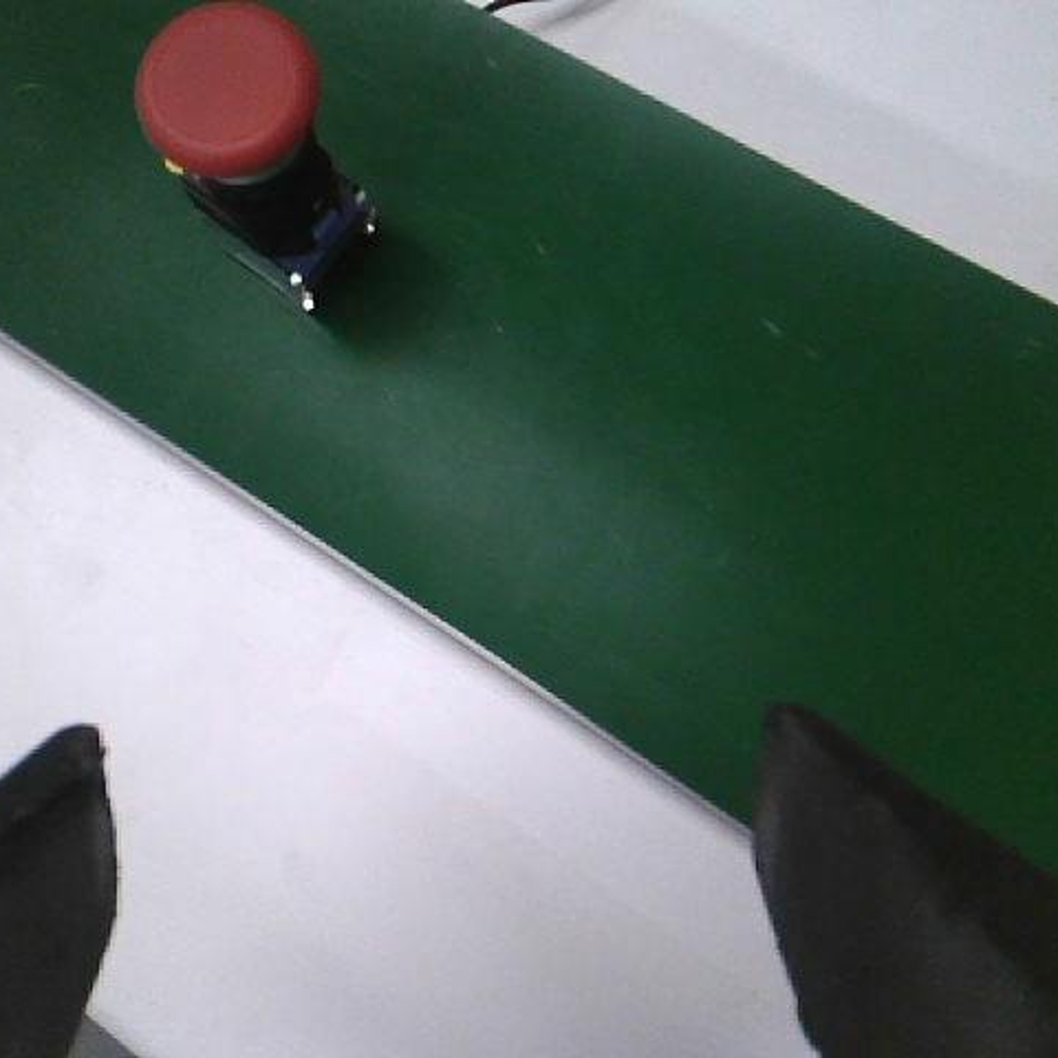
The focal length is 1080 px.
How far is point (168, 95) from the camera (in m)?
0.217
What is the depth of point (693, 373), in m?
0.276
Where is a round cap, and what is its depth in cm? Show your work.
Location: (230, 76)
Edge pixels: (137, 90), (318, 90)
Apparent size = 318 - 137 = 181 px
True size ~ 3.6 cm
Depth = focal length * true size / apparent size = 1080 * 3.6 / 181 = 21.5 cm
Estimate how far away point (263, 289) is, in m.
0.297
